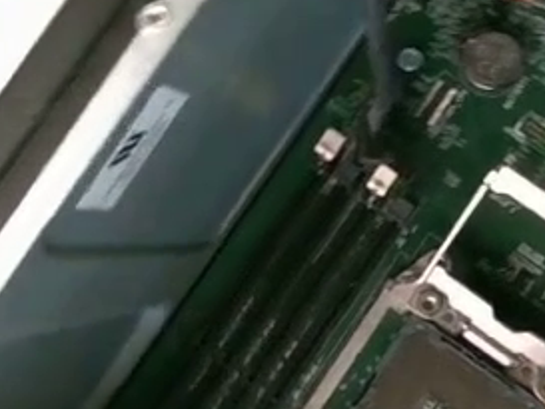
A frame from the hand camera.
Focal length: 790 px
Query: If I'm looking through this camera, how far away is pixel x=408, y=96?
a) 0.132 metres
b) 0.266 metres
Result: b
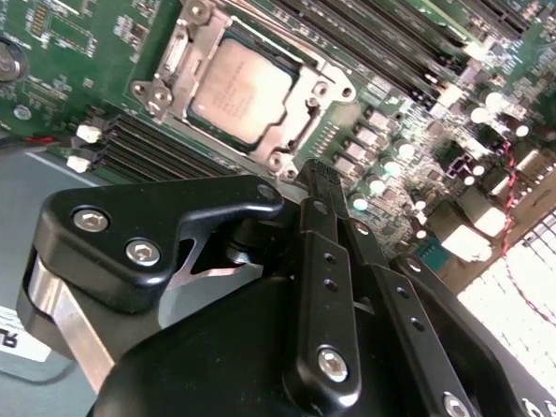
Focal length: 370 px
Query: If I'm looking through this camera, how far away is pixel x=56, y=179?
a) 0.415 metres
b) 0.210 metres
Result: b
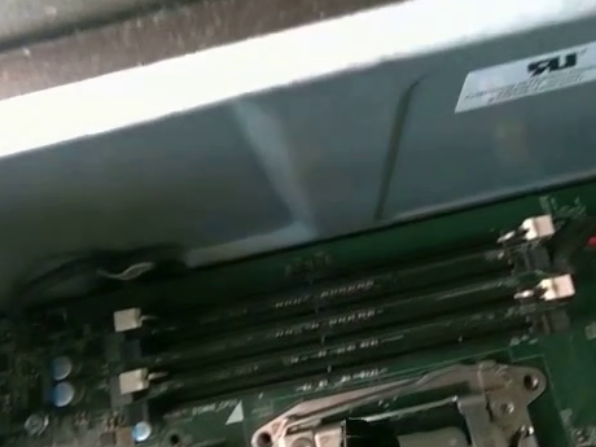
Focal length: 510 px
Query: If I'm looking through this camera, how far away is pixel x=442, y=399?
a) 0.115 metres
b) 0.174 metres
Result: b
